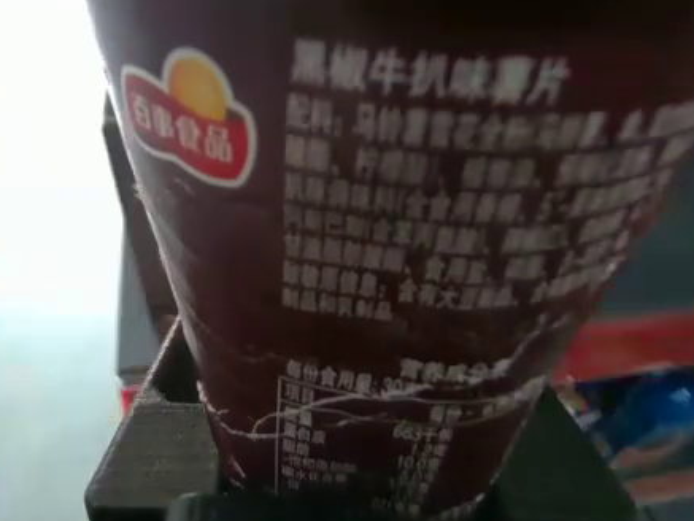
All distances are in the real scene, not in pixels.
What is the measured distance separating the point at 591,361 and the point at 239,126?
405 mm

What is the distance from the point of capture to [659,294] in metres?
0.425

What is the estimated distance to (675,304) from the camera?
1.377ft

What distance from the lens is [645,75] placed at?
36mm

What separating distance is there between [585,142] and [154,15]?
0.104 ft

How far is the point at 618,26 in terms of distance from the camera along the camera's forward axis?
0.115 ft

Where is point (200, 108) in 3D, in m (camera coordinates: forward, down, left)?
(0.038, -0.011, 0.011)

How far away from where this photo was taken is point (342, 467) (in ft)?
0.202

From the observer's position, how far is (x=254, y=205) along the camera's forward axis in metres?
0.041

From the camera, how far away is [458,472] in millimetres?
63

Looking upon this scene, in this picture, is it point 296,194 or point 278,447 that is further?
point 278,447

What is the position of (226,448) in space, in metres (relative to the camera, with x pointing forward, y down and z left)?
(0.066, 0.025, 0.016)

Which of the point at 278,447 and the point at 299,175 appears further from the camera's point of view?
the point at 278,447

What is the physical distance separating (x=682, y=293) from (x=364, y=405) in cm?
45.5

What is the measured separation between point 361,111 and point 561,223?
0.018 meters

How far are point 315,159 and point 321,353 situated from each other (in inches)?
0.77

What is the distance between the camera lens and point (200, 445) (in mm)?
70

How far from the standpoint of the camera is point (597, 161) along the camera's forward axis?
0.039 meters

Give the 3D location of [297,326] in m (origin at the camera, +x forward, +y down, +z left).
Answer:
(0.048, 0.006, 0.004)
